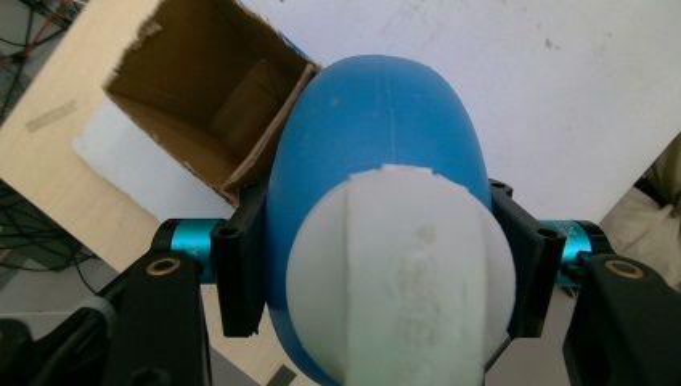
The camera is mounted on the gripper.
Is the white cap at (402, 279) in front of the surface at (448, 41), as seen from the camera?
Yep.

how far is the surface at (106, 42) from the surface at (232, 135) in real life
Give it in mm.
183 mm.

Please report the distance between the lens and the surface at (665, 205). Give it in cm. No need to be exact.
55 cm.

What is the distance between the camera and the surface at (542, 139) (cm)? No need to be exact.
36 cm.

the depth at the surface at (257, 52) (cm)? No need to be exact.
34 cm.

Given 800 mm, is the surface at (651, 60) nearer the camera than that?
Yep.

